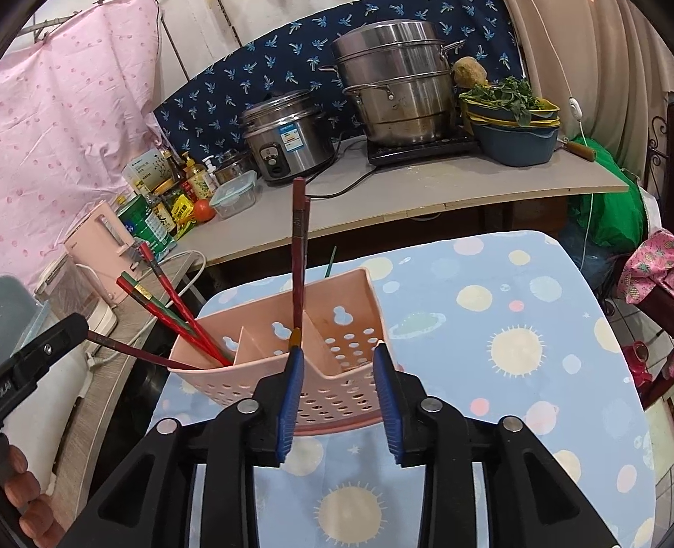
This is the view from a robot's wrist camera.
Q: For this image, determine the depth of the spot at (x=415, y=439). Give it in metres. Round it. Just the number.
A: 0.06
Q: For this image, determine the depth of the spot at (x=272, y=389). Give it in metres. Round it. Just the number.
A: 0.09
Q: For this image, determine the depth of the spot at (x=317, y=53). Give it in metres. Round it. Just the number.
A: 0.72
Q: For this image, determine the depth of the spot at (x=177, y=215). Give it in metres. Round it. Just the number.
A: 0.86
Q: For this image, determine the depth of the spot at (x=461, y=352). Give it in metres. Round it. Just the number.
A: 0.27
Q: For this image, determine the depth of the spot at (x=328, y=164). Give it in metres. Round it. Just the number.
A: 0.80
